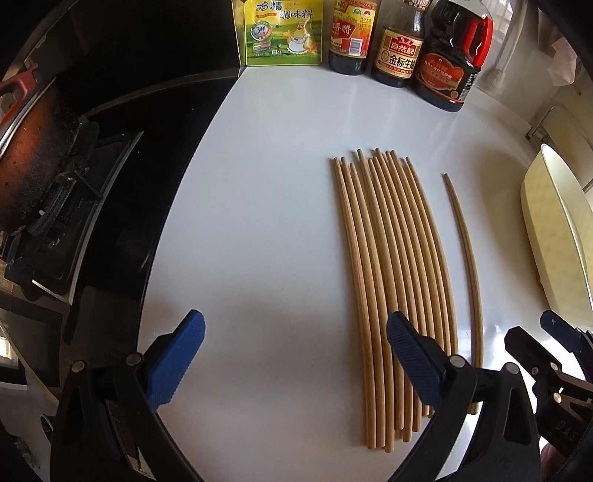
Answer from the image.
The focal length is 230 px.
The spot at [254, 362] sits 13.4 cm from the camera.
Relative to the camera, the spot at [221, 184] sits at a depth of 18.7 cm.
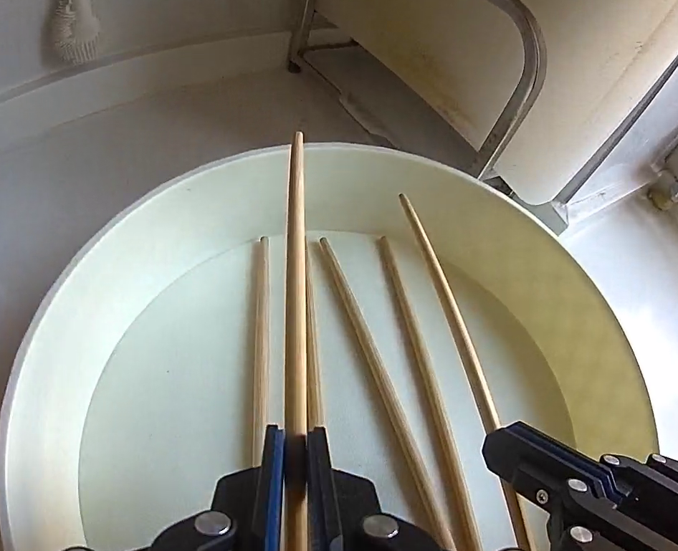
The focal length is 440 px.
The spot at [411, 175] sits 22.6 cm from the camera.
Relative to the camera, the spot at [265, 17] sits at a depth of 33.5 cm.
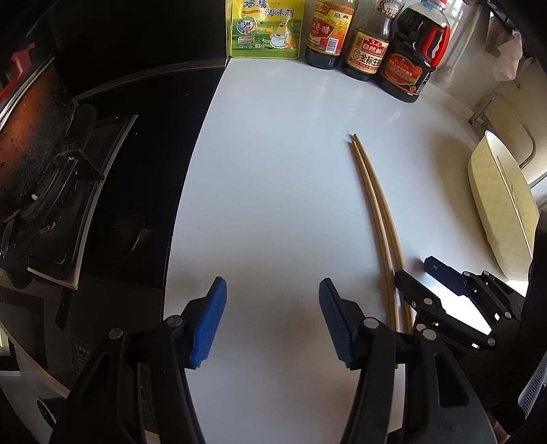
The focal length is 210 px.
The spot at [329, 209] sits 18.3 cm from the camera.
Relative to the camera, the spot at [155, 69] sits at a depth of 25.6 cm.
